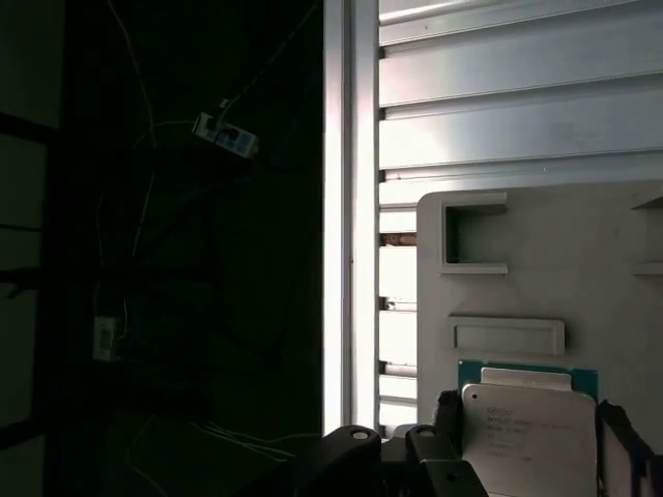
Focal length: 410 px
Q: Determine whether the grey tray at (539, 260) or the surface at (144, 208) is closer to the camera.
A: The grey tray at (539, 260).
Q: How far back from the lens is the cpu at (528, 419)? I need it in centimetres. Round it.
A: 13cm.
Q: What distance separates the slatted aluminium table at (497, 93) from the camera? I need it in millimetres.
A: 211mm.
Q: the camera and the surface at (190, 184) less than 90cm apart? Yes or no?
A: No.
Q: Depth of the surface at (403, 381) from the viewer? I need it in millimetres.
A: 229mm.
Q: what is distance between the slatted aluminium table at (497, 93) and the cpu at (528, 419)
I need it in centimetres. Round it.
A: 16cm.
